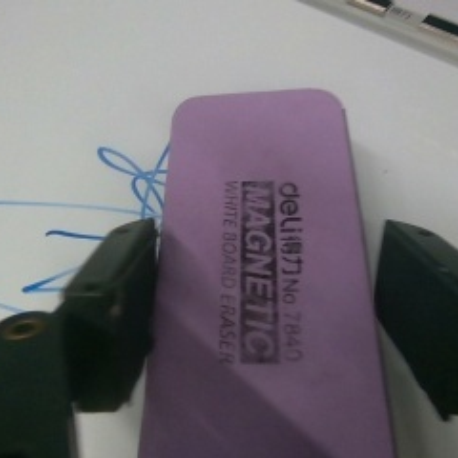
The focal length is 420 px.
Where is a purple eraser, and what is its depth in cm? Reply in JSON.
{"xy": [264, 384], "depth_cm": 7.6}
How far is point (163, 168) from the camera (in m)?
0.149
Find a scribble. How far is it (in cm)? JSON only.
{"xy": [147, 186], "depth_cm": 14.6}
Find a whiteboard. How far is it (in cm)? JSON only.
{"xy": [0, 102], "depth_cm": 17.3}
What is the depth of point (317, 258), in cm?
8.4
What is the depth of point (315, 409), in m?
0.073
